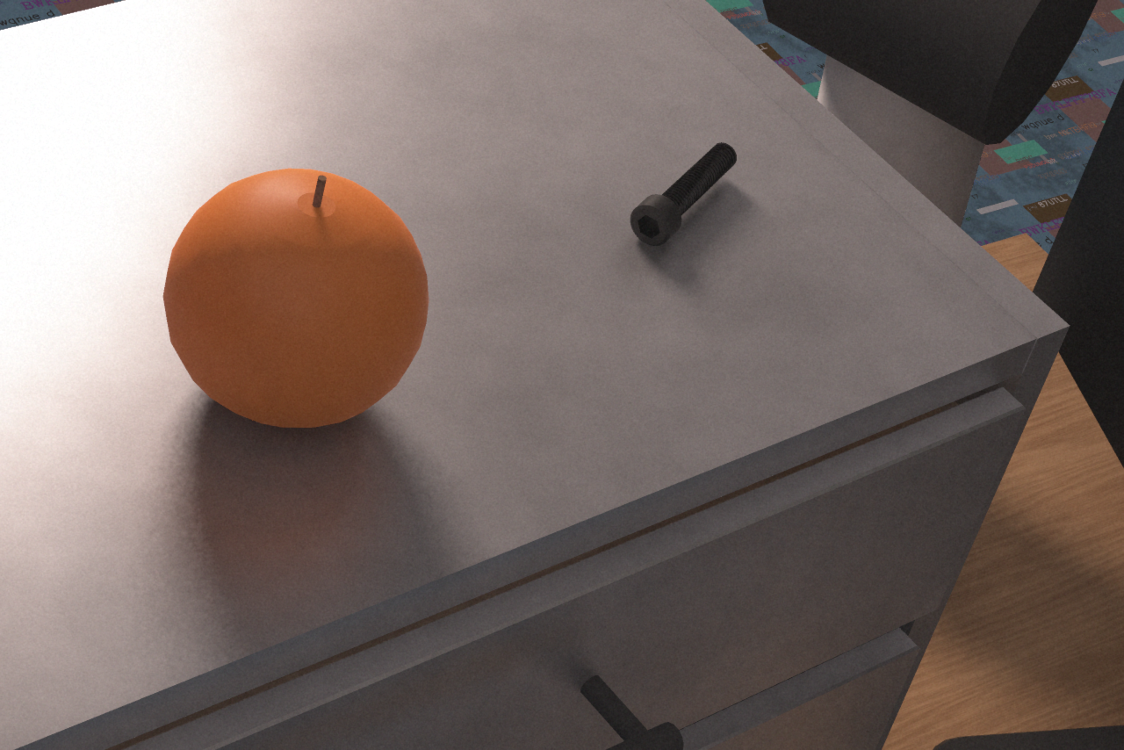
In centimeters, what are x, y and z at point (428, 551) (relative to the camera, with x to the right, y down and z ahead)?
(-3.9, 5.2, 86.0)

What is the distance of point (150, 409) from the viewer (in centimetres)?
87.9

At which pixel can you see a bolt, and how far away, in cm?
[680, 197], 99.6 cm

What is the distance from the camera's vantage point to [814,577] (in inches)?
38.75

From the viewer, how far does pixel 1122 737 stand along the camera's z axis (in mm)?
1406

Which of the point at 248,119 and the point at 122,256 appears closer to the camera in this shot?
the point at 122,256

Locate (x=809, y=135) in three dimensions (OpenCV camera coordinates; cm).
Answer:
(9.0, -8.7, 106.1)

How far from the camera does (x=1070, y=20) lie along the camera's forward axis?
4.055ft

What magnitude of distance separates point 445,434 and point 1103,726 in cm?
60.9

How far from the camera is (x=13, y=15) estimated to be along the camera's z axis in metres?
3.215

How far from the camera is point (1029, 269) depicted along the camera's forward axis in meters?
1.688

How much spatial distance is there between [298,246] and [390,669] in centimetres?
12.5

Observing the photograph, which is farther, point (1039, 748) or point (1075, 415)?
point (1075, 415)

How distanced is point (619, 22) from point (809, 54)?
244.6cm

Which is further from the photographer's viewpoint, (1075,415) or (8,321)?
(1075,415)

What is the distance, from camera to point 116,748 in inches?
36.78

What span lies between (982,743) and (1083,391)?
0.567ft

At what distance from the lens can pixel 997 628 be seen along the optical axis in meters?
1.458
